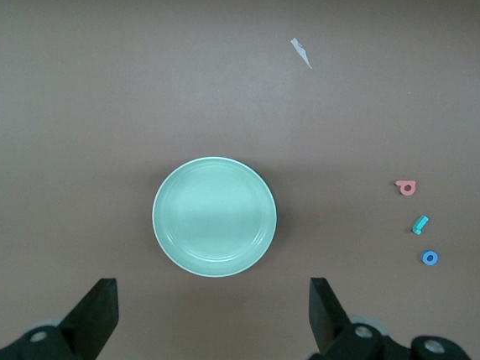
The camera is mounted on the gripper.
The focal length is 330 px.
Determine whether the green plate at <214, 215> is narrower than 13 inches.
yes
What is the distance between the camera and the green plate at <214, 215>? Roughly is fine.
roughly 21 inches
